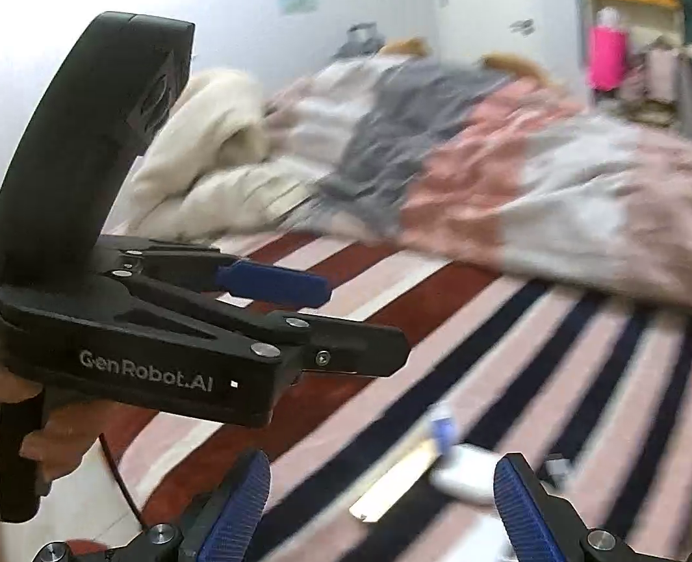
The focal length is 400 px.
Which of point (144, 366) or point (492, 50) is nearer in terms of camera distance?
point (144, 366)

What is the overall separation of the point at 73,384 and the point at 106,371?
0.012 m

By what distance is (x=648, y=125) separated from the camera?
178.9cm

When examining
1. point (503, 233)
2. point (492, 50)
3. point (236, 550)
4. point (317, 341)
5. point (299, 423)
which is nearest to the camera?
point (236, 550)

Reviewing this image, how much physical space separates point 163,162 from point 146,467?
561 millimetres

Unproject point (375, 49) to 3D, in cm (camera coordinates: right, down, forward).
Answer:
(15.0, -147.3, 221.1)

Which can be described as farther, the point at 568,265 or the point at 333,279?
the point at 333,279

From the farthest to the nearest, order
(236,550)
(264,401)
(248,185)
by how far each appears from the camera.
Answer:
(248,185) > (264,401) > (236,550)

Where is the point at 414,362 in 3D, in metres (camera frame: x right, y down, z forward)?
(0.067, 0.079, 0.383)

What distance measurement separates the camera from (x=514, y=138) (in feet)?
1.614

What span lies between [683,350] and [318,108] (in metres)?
0.699

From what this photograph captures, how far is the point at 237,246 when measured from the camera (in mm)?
667

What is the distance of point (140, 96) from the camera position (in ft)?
0.316

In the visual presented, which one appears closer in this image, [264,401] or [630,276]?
[264,401]

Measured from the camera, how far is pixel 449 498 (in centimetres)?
25.7

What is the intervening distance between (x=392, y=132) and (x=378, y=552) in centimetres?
62.0

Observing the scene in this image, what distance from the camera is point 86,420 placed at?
5.03 inches

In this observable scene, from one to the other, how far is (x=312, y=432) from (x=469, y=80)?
2.064 ft

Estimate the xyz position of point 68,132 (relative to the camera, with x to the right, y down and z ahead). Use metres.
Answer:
(-0.079, -0.046, 0.089)

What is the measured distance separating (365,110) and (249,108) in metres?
0.217

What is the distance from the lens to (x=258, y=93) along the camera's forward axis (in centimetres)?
77.7

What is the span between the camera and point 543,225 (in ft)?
1.452

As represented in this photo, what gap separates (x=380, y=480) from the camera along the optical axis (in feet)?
0.919
